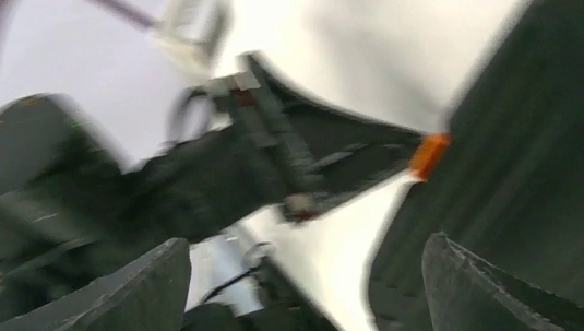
I'd like the distance from the camera to the spot at 372,199.
Answer:
Looks like 39.4 cm.
Next, the distance between the spot at 92,48 and the spot at 372,199.
Answer:
That's roughly 44.4 cm.
Report the point-to-point distance between the spot at 444,149 and the spot at 128,37.
Answer:
Around 52.4 cm.
Work out whether the spot at 414,211 or the spot at 114,174 is the more distant one.
Answer:
The spot at 414,211 sits farther back.
How far is the spot at 444,149 from me, looking through this camera?
Answer:
Looks like 25.0 cm.
